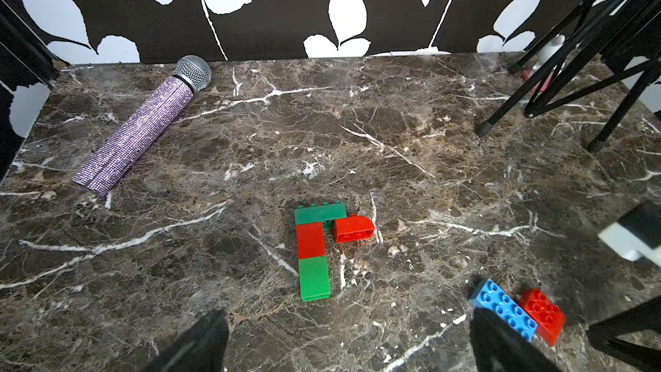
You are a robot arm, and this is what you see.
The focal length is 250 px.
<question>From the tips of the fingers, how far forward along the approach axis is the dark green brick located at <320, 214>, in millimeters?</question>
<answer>194 millimeters.</answer>
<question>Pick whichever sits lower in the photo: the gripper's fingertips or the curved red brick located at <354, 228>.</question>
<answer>The gripper's fingertips.</answer>
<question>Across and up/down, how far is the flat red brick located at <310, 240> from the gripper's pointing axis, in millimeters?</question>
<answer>Left: 40 millimeters / down: 105 millimeters.</answer>
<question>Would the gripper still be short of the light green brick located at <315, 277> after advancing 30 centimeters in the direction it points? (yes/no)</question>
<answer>No.</answer>
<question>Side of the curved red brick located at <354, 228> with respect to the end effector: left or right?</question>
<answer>Right.</answer>
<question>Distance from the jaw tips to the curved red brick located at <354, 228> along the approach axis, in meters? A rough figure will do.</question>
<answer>0.18 meters.</answer>
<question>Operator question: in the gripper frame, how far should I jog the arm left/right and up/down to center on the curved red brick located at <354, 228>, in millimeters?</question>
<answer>Right: 11 millimeters / down: 100 millimeters.</answer>
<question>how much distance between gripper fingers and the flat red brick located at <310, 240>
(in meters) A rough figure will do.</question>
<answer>0.20 meters.</answer>
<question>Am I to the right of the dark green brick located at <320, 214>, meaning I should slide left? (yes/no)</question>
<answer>Yes.</answer>
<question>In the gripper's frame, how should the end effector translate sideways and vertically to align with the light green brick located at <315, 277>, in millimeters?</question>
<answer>Left: 32 millimeters / down: 127 millimeters.</answer>
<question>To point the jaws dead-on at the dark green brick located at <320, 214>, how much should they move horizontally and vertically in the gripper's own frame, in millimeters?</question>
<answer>Left: 30 millimeters / down: 89 millimeters.</answer>
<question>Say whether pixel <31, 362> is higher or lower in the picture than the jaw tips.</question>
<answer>Lower.</answer>
